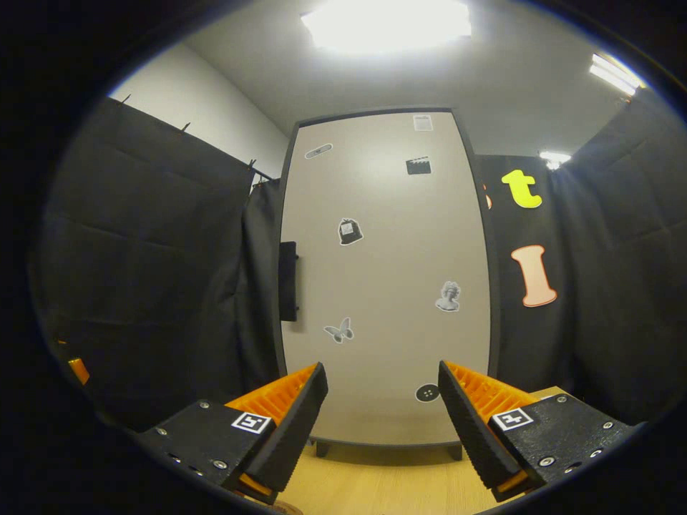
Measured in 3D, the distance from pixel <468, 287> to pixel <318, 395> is 28 cm.
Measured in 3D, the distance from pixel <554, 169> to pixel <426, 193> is 110 cm.
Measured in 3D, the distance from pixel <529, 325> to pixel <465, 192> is 84 cm.
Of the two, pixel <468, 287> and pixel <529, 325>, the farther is pixel <529, 325>.
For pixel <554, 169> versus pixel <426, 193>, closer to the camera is pixel <426, 193>.
